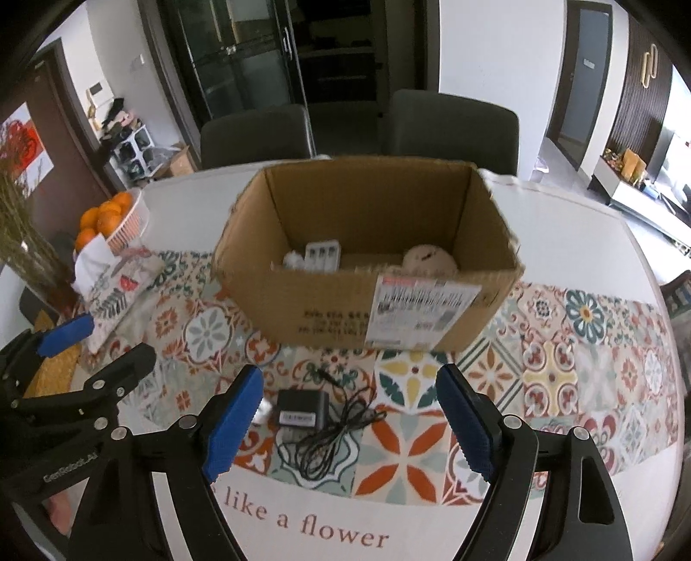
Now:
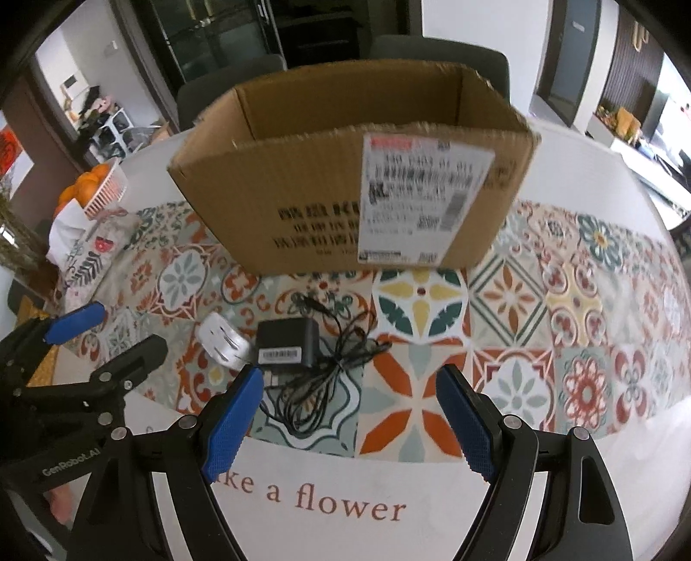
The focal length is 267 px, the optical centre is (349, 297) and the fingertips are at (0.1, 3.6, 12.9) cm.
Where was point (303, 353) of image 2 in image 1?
[317, 419]
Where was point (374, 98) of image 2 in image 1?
[389, 191]
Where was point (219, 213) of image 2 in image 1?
[252, 304]
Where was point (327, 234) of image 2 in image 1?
[341, 328]
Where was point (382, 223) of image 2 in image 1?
[386, 324]
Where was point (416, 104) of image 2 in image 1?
[425, 198]
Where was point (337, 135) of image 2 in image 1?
[356, 273]
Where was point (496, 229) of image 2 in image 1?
[482, 326]
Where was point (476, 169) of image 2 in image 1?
[465, 297]
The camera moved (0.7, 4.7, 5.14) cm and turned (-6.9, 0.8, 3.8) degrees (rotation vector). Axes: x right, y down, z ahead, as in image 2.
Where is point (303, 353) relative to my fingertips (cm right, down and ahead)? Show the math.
Match in image 1: (317, 419)
Lens distortion: too large to triangulate
Depth ≈ 19.4 cm
Right of the camera = (x - centre x) × depth / focal length = (303 - 349) × 19.4 / 267 = -3.3 cm
Down from the camera = (y - centre y) × depth / focal length = (353 - 297) × 19.4 / 267 = 4.1 cm
From the fingertips = (right, down, depth) - fingertips = (-3.3, 4.1, 19.4) - (0.1, 3.6, 12.9) = (-3.4, 0.5, 6.5) cm
If I closed now, would that point be between the fingertips? no
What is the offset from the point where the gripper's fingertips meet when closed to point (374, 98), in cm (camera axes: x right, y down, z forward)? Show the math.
Match in image 1: (389, 191)
Lens distortion: too large to triangulate
Depth ≈ 21.0 cm
Right of the camera ≈ 2.5 cm
Down from the camera ≈ -19.8 cm
From the fingertips = (right, down, depth) - fingertips = (2.5, -19.8, 21.0) - (0.1, 3.6, 12.9) = (2.4, -23.4, 8.1) cm
If I closed now, would that point be between the fingertips? no
